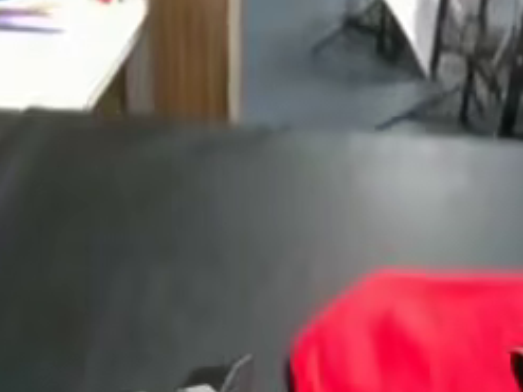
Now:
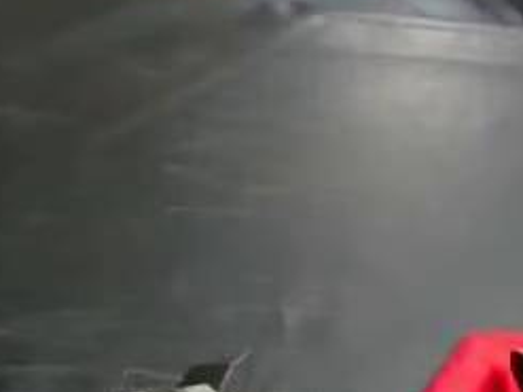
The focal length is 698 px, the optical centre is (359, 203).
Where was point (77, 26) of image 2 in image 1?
[150, 143]
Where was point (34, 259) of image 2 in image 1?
[142, 250]
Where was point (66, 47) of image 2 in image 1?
[145, 154]
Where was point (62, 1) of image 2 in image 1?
[139, 130]
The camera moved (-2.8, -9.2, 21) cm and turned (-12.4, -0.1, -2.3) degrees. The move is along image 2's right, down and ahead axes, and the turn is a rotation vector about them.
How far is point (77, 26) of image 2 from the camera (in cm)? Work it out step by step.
Match in image 1: (150, 143)
Lens distortion: small
Without the rotation = (150, 143) rotated by (12.4, 0.1, 2.3) degrees = (148, -23)
Shift in x = 148 - 77 = 71 px
Pixels from centre = 148 - 359 = -211 px
Depth = (focal length * move right - pixels from centre * move ahead) / shift = (698 * (-2.8) - (-211) * 21) / 71 = (-1954.4 - (-4431)) / 71 = 2476.6 / 71 = 34.9 cm
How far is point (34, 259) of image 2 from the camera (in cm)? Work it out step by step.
Match in image 1: (142, 250)
Lens distortion: small
Without the rotation = (142, 250) rotated by (12.4, 0.1, 2.3) degrees = (142, 89)
Shift in y = 89 - 259 = -170 px
Pixels from centre = 89 - 203 = -114 px
Depth = (focal length * move down - pixels from centre * move ahead) / shift = (698 * (-9.2) - (-114) * 21) / (-170) = (-6421.6 - (-2394)) / (-170) = -4027.6 / (-170) = 23.7 cm
